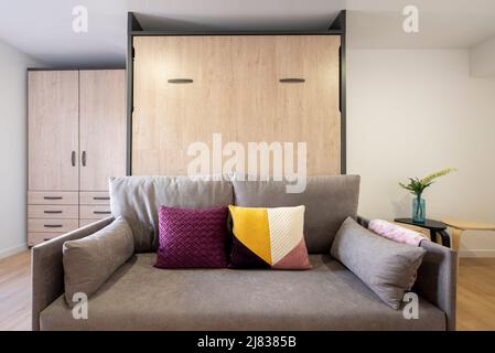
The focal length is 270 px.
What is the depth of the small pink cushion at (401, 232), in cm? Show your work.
Edge pixels: (368, 222), (421, 241)
Real size ≈ 29.4 cm
Size in pixels = √((421 − 368)² + (241 − 222)²) = 56 px
Distance = focal length × real size / size in pixels = 270 × 29.4 / 56 = 141.8 cm
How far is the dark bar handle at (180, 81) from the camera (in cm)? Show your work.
Edge pixels: (167, 81), (193, 81)
Real size ≈ 22.8 cm
Size in pixels = 193 − 167 = 26 px
Distance = focal length × real size / size in pixels = 270 × 22.8 / 26 = 236.8 cm
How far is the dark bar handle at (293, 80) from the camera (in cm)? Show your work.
Edge pixels: (279, 80), (305, 80)
Real size ≈ 22.8 cm
Size in pixels = 305 − 279 = 26 px
Distance = focal length × real size / size in pixels = 270 × 22.8 / 26 = 236.8 cm
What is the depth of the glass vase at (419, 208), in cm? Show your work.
Edge pixels: (419, 196), (419, 223)
Real size ≈ 27.0 cm
Size in pixels = 223 − 196 = 27 px
Distance = focal length × real size / size in pixels = 270 × 27.0 / 27 = 270.0 cm
